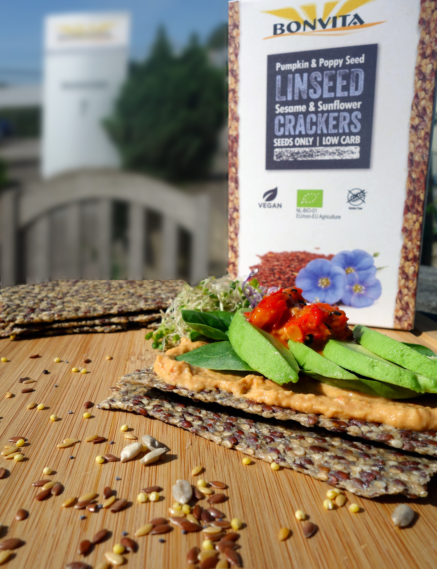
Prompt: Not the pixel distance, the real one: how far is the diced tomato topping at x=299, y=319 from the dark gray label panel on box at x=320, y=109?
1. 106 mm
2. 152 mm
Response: 2.

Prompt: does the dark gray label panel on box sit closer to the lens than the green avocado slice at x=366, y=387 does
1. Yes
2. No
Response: 2.

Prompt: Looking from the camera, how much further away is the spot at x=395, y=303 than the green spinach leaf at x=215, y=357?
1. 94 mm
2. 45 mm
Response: 1.

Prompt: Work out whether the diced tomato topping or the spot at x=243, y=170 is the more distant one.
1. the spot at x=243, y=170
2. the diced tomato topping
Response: 1.

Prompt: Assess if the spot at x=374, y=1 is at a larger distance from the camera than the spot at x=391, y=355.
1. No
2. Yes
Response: 2.

